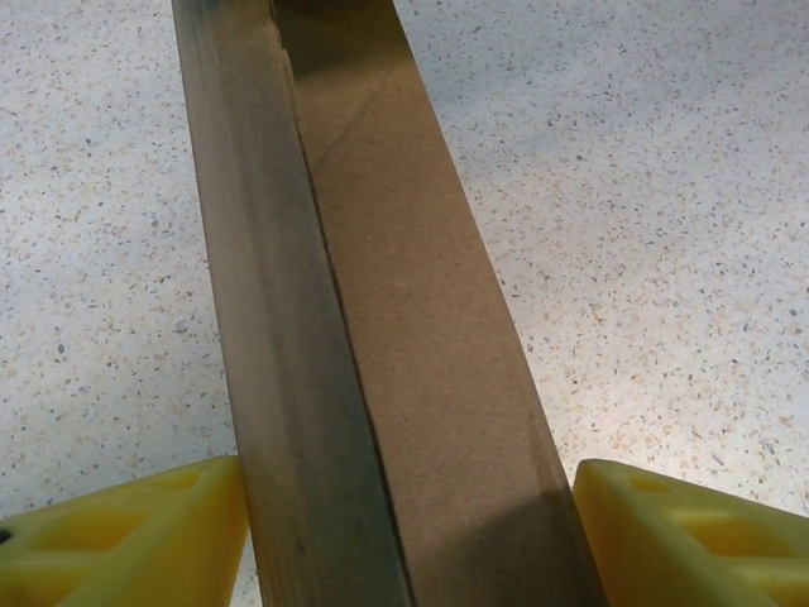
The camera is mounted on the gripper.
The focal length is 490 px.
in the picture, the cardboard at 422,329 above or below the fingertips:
Above.
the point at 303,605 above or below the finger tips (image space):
Below.
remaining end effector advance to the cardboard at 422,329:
0.020 meters.
